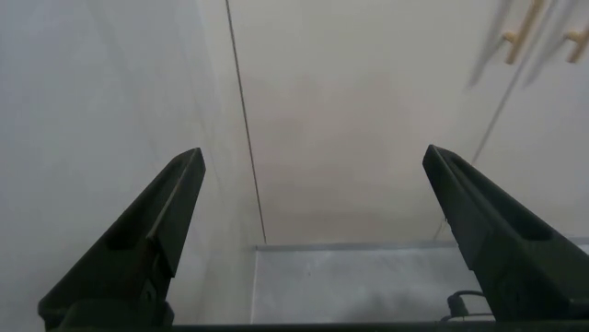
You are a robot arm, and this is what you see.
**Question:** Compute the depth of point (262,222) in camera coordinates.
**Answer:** 66.8 centimeters

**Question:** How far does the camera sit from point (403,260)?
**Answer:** 76.4 centimeters

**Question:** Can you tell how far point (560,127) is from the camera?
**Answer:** 43.2 centimeters

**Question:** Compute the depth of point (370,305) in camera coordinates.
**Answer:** 69.1 centimeters

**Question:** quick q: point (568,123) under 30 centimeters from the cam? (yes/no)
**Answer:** no

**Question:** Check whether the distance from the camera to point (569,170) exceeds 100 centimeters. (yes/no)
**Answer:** no

